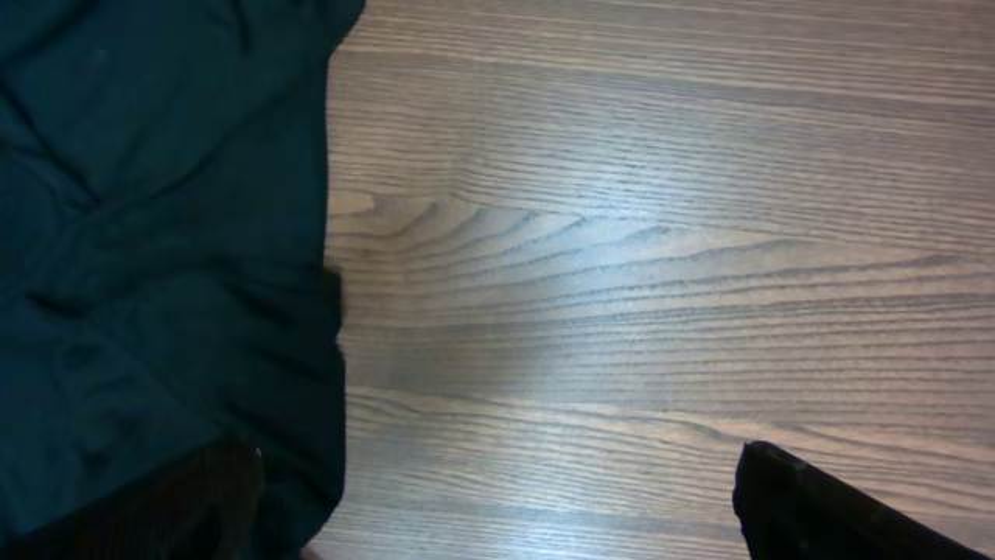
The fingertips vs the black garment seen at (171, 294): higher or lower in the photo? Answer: lower
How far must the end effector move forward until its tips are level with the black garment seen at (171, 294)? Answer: 19.4 cm
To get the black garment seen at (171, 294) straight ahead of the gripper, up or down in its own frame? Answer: down
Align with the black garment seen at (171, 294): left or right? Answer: left
